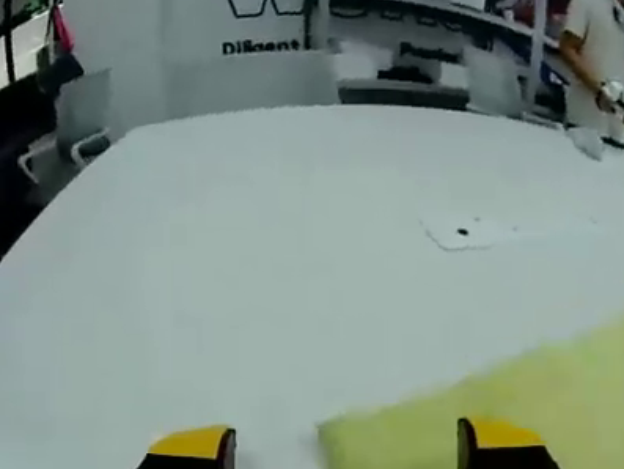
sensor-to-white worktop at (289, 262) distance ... 23.9 cm.
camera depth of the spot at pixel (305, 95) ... 86.1 cm.
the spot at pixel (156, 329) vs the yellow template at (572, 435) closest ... The yellow template at (572, 435).
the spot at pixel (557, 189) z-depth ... 38.2 cm.
